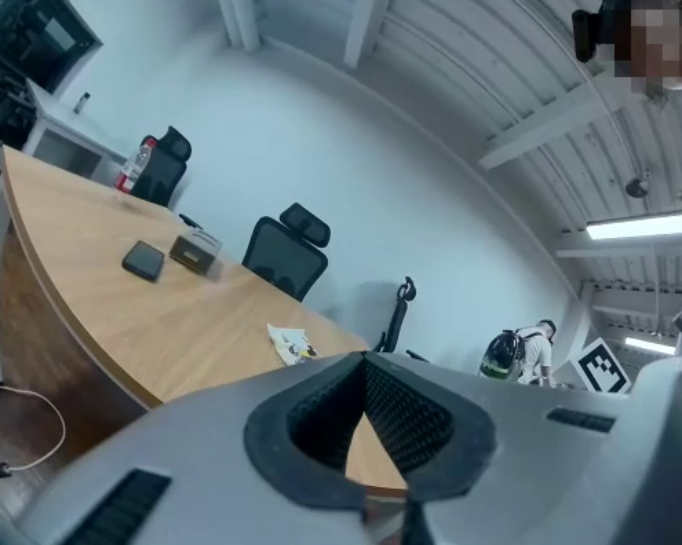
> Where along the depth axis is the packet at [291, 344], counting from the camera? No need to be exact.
I'd estimate 0.5 metres.
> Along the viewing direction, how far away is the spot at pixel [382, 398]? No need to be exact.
0.1 metres or so.
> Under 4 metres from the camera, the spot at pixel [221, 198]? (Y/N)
Y
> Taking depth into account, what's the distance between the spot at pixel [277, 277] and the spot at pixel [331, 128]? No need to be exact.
Just about 1.4 metres.
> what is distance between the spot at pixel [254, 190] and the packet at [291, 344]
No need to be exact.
Roughly 1.6 metres.
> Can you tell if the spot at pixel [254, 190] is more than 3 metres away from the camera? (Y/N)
N
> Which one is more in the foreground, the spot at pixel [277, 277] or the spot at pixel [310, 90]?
The spot at pixel [277, 277] sits closer.
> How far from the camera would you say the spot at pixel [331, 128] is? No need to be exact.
Approximately 1.7 metres.
